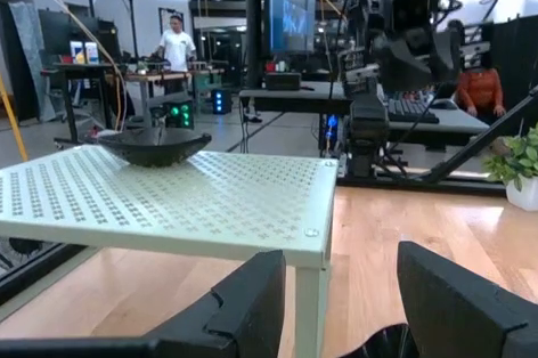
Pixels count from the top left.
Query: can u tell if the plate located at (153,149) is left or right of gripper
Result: left
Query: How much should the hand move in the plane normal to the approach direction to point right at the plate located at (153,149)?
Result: left: 6.2 in; down: 1.1 in
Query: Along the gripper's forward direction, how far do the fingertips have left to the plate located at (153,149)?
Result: 9.9 in
